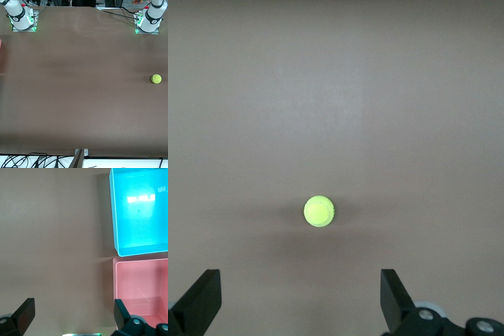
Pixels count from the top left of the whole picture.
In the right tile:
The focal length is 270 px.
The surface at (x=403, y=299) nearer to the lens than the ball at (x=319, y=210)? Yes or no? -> yes
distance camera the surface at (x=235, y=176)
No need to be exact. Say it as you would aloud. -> twenty-three inches
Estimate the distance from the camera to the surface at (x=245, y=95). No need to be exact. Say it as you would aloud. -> twenty-three inches
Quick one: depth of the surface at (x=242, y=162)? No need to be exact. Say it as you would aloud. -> twenty-three inches
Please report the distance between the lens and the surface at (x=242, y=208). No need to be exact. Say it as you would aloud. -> twenty-three inches
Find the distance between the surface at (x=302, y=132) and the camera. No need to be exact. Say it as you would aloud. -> twenty-three inches
